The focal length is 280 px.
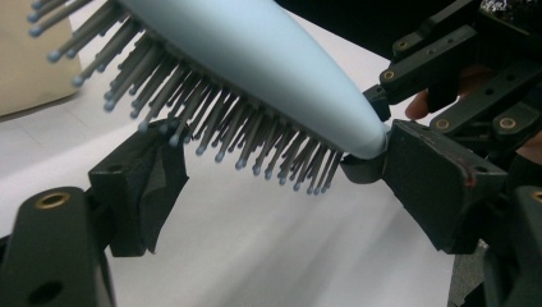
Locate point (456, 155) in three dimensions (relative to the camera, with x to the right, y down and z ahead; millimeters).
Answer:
(52, 1, 76)

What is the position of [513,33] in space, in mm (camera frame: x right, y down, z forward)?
(106, -52, 120)

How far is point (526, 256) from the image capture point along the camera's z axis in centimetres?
5.4

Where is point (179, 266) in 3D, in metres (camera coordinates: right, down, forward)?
(-0.051, 0.064, 0.156)

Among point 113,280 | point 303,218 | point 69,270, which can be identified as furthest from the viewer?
point 303,218

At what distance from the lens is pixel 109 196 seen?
7.1 centimetres

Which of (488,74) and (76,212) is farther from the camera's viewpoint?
(488,74)

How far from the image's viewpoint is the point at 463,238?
0.237 ft

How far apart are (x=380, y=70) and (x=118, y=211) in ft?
1.395

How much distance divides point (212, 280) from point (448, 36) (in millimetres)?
180

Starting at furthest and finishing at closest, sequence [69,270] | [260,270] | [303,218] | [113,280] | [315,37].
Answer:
1. [315,37]
2. [303,218]
3. [260,270]
4. [113,280]
5. [69,270]

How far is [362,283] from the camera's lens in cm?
17.5

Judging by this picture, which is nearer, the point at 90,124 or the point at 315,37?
the point at 90,124

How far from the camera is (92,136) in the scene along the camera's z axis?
0.666 feet

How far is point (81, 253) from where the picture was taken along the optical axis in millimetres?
54

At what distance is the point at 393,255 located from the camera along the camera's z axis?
196 millimetres

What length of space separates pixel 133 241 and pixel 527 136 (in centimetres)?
14.3

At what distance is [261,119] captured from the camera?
0.280 feet

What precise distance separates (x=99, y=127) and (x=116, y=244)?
0.166m

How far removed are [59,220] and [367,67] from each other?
43.1 centimetres

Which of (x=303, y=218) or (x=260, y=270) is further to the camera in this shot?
(x=303, y=218)

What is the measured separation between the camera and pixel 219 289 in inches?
5.99
